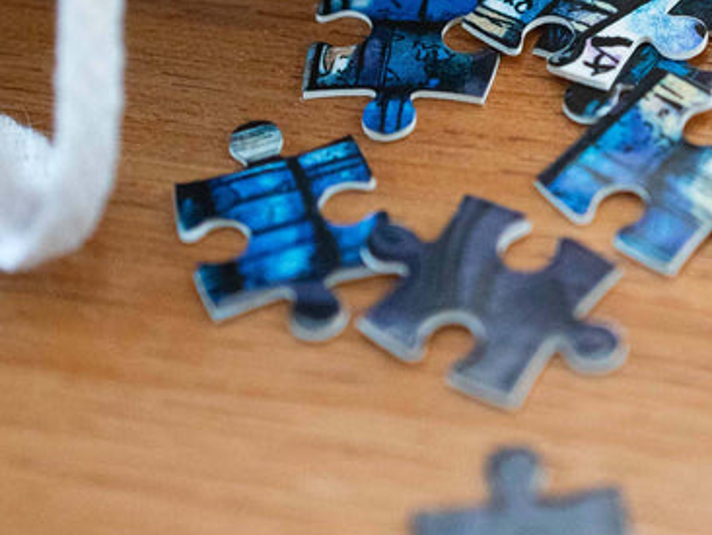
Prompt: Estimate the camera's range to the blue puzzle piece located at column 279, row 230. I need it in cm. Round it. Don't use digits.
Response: twenty-two centimetres

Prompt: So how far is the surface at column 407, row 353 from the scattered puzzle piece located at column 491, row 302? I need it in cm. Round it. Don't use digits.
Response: one centimetre

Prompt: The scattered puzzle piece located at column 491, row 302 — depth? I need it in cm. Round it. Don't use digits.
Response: twenty-two centimetres

